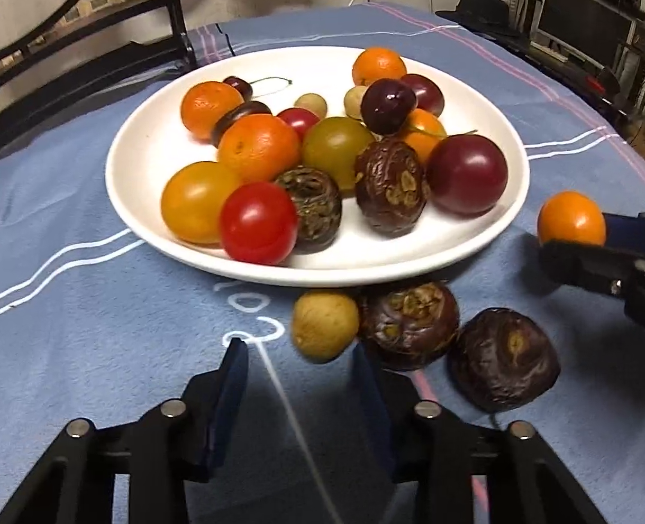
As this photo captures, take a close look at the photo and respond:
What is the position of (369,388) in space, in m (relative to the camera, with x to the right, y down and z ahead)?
(0.015, 0.040, 0.098)

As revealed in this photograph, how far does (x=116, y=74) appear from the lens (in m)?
0.252

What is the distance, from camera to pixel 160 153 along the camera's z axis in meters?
0.186

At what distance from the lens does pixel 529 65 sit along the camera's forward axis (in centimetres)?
32.9

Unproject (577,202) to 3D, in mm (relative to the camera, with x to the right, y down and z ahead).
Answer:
(109, -26, 106)

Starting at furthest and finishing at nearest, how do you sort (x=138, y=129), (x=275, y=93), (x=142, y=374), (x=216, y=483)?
1. (x=275, y=93)
2. (x=138, y=129)
3. (x=142, y=374)
4. (x=216, y=483)

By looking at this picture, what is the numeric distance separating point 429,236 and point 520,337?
0.064m

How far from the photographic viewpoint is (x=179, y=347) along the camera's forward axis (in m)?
0.124

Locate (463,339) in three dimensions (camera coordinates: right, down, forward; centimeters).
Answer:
(5.3, 2.9, 11.2)

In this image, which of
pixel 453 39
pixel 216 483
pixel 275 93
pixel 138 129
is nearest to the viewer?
pixel 216 483

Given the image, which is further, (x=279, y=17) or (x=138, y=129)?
(x=279, y=17)

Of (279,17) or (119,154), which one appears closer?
(119,154)

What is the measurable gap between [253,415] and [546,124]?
0.342 meters

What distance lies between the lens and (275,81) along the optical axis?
249mm

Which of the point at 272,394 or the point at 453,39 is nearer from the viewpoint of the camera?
the point at 272,394

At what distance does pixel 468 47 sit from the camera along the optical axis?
35.1 cm

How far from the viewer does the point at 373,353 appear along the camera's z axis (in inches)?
4.17

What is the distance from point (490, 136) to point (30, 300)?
30.8 centimetres

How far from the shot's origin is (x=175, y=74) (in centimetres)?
30.6

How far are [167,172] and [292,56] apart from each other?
163 millimetres

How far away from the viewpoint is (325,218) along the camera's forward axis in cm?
13.3

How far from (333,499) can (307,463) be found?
0.055 feet

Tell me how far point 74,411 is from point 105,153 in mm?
208
